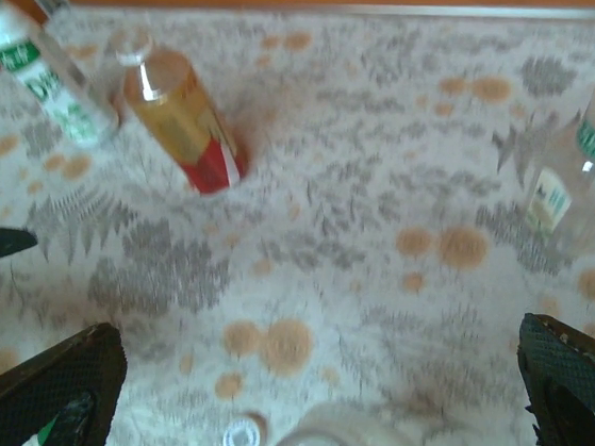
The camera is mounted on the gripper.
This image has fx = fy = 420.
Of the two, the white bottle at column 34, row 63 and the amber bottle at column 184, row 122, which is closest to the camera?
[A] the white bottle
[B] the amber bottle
[B]
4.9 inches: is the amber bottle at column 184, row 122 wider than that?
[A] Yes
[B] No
[B]
